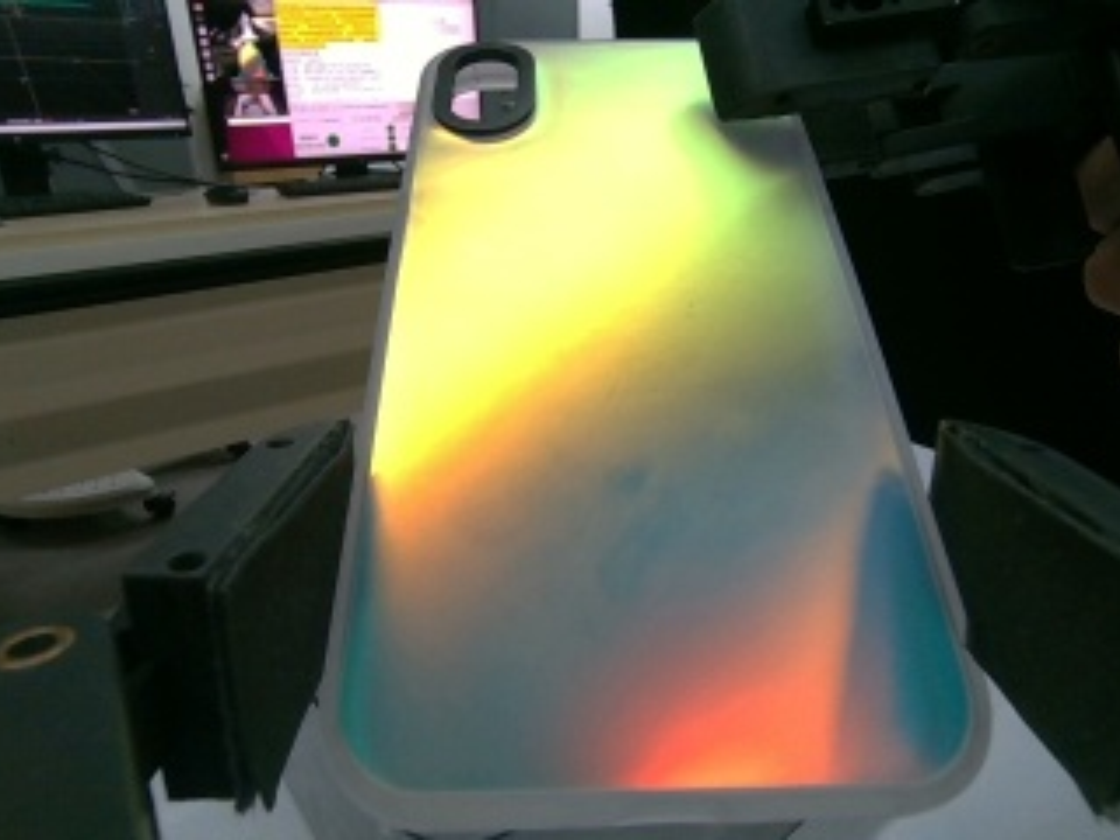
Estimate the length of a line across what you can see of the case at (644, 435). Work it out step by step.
True size ≈ 6.9 cm
Edges: (359, 441), (902, 430)
Size in the image = √((902 − 359)² + (441 − 430)²) = 543 px
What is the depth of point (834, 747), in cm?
7.9
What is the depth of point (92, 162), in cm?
158.7
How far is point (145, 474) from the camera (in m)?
1.92
